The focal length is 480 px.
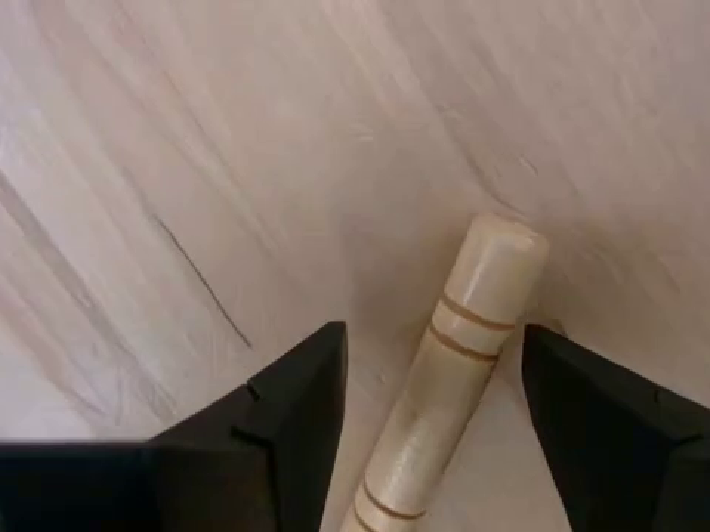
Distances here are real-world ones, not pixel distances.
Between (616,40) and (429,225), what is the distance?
0.05 metres

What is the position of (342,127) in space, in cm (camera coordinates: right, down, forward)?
(-0.2, -3.0, 10.4)

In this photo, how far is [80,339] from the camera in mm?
123

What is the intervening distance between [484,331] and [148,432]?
0.09 metres

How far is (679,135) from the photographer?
9.3 cm

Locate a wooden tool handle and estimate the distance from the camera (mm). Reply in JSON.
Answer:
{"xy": [474, 319], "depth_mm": 98}

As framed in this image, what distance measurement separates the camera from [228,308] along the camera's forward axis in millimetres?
116

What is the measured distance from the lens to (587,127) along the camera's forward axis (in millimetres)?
96

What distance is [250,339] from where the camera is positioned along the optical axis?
116 mm

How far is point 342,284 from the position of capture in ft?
0.36

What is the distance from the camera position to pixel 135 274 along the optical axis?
117 mm

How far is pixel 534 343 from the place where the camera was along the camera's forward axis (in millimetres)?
96

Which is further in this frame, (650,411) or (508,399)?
(508,399)

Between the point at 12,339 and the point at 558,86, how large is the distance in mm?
141

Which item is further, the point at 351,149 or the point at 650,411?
the point at 351,149

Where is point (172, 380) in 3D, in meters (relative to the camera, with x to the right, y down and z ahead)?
(-0.044, 0.028, 0.121)

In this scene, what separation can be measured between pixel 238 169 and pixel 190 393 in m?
0.06

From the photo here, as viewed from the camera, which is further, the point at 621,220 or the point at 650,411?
the point at 621,220
